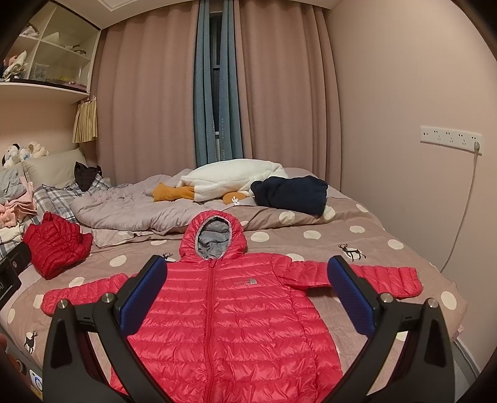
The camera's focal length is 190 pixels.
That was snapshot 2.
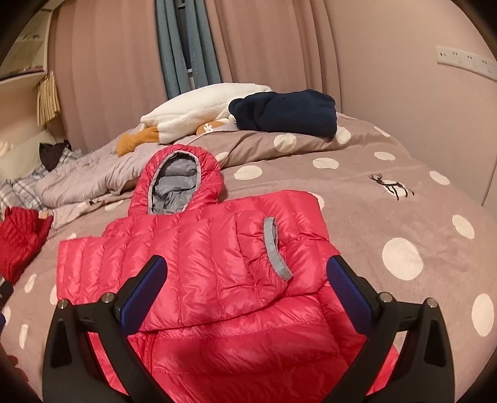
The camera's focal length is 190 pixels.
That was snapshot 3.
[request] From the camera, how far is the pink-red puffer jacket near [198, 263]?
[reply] 0.19 m
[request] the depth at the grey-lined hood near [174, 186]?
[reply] 0.37 m
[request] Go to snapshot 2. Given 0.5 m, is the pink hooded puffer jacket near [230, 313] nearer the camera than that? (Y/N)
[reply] Y
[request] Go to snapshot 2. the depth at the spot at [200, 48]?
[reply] 1.10 m
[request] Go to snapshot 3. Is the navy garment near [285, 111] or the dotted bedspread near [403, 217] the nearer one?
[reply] The dotted bedspread
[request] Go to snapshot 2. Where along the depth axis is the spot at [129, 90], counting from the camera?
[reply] 1.17 m
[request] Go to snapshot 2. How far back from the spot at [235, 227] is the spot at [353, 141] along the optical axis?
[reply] 0.63 m
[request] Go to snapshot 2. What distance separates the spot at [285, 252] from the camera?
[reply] 0.56 m
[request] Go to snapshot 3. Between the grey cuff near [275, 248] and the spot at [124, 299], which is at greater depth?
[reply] The grey cuff near [275, 248]
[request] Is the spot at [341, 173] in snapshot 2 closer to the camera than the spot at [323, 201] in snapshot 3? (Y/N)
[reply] N
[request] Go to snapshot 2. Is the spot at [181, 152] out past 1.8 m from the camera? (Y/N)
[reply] N
